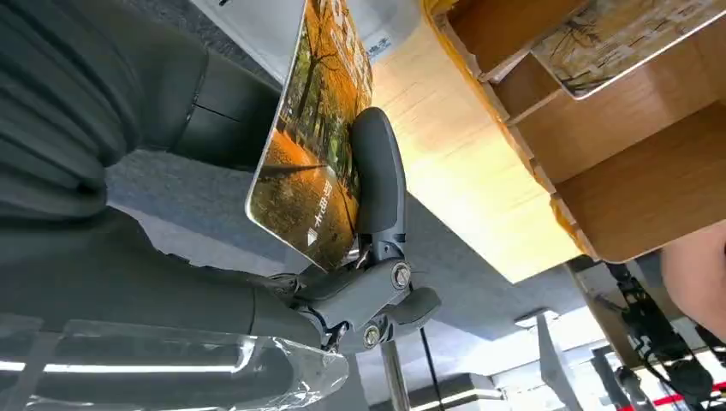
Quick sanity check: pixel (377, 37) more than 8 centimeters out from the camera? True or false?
true
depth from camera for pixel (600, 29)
approx. 13.2 centimeters
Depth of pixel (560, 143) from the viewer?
approx. 23.0 centimeters
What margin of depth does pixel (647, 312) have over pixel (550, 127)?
approx. 133.4 centimeters
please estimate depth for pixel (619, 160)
approx. 23.1 centimeters
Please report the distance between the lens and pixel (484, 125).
approx. 30.1 centimeters
